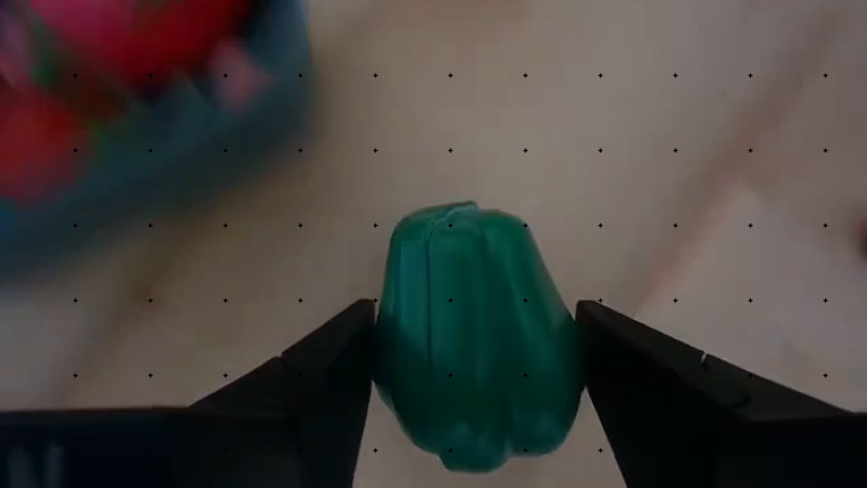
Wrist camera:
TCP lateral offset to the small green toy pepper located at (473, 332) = 0.3 cm to the left.
